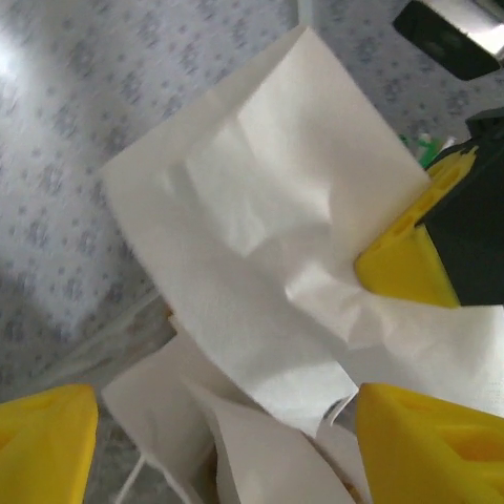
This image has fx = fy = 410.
Relative to my fingertips, how far to the side is the white paper bag at (250,202)?
Answer: 0.009 meters right.
What forward distance along the approach axis separates the fingertips from the white paper bag at (250,202)?
Answer: 0.081 meters.
